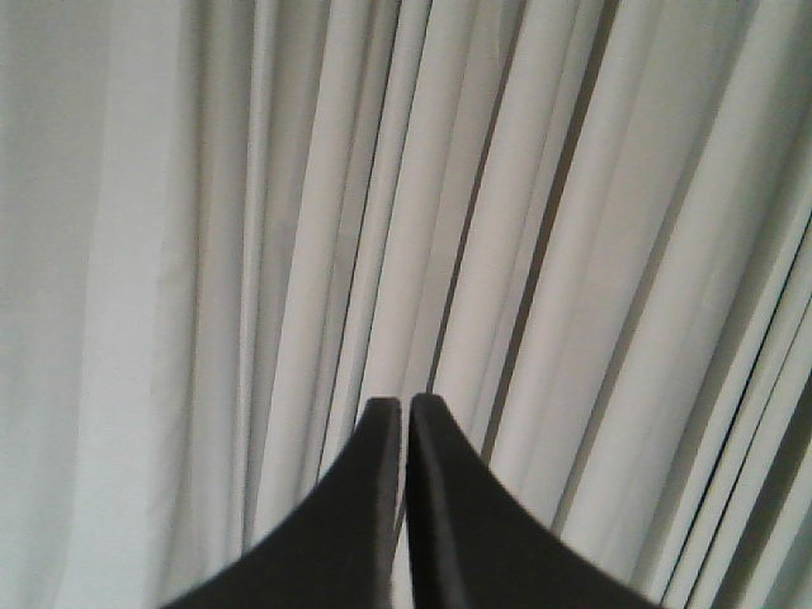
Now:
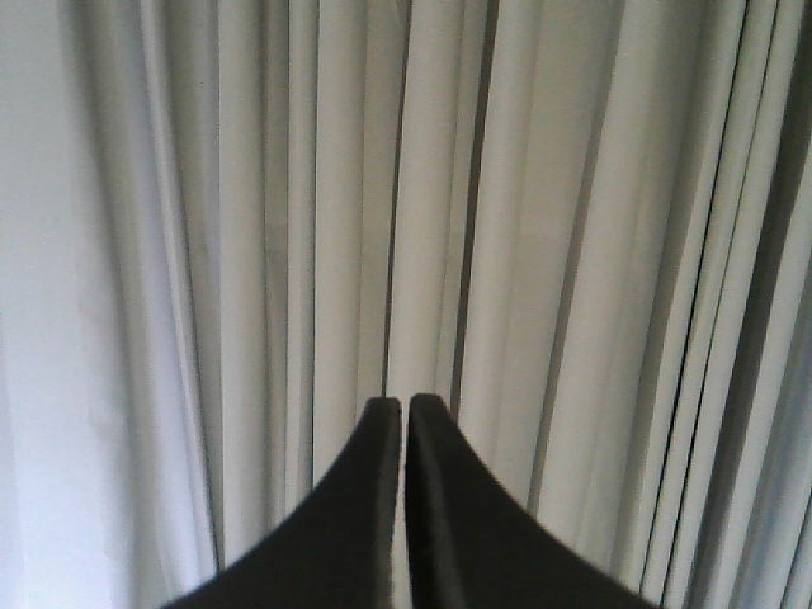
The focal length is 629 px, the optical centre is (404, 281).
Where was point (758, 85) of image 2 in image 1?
out of view
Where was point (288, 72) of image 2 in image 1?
[383, 91]
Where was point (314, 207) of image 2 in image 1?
[389, 230]
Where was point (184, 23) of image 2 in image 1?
[287, 31]
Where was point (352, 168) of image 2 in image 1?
[433, 196]
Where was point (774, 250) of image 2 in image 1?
out of view
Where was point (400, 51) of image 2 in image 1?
[500, 82]
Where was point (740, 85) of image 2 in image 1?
out of view
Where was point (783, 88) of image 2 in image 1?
out of view
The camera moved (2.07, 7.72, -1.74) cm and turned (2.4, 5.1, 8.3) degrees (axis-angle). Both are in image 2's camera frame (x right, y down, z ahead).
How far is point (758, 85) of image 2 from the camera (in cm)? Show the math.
In image 1: out of view, so can't triangulate
Depth ≈ 79.9 cm
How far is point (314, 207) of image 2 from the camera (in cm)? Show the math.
In image 1: (389, 230)
Lens distortion: small
Corrected for the turn = (389, 230) rotated by (-2.4, -5.1, -8.3) degrees = (328, 263)
Parallax in y = 263 − 207 = 56 px
Pixels from centre = 263 − 281 = -18 px
Depth = (focal length × move down − pixels from centre × move ahead) ÷ parallax = (629 × 7.72 − (-18) × (-1.74)) ÷ 56 = (4855.88 − 31.32) ÷ 56 = 4824.56 ÷ 56 = 86.2 cm
